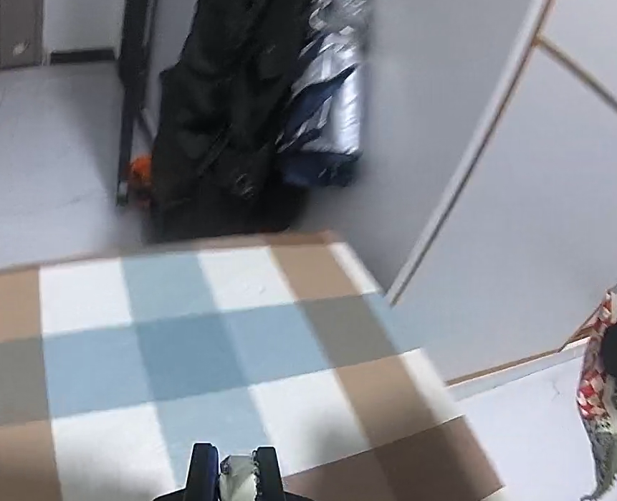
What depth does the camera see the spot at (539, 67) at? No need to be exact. 32 cm
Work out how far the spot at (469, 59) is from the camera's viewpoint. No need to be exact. 33 cm
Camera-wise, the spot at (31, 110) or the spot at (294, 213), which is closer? the spot at (294, 213)
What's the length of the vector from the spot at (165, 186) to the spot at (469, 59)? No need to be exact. 36 cm
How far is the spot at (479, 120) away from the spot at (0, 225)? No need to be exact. 103 cm
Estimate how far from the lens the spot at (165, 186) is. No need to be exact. 51 cm
